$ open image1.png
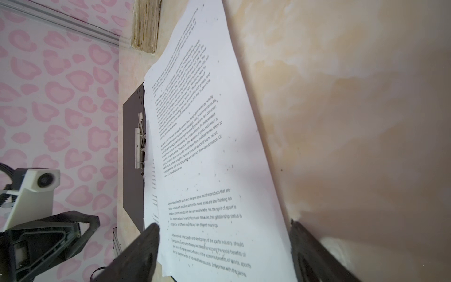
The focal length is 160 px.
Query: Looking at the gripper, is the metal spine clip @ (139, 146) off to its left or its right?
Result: left
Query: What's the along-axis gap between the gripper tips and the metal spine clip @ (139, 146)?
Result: 7.5 inches more.
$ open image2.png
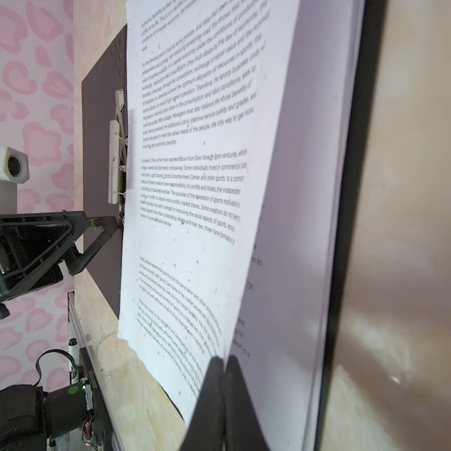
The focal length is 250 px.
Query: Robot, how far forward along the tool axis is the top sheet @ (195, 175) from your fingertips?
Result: Roughly 3.7 inches ahead of the tips.
